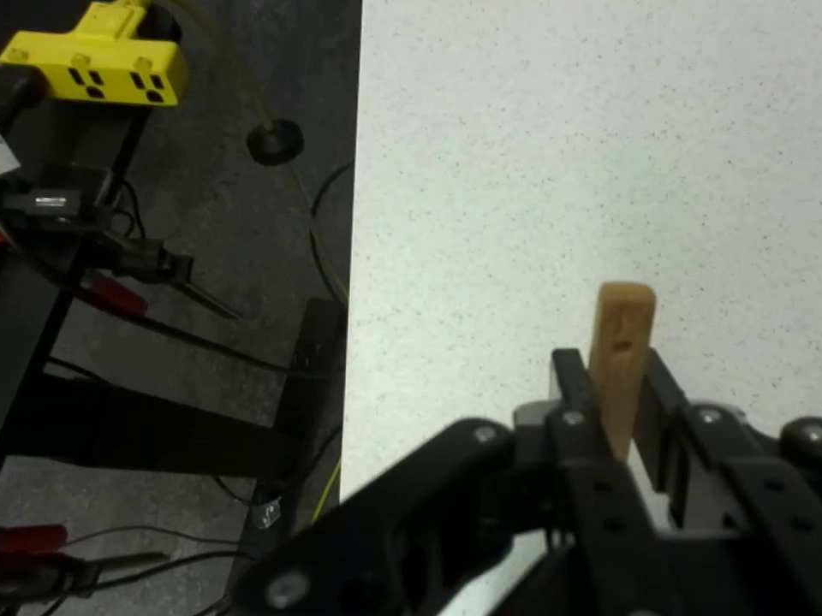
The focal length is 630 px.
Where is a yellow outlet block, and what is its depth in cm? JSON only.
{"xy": [100, 65], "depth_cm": 39.7}
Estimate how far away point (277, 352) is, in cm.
124.0
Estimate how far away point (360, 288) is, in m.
0.393
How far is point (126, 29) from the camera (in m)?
0.420
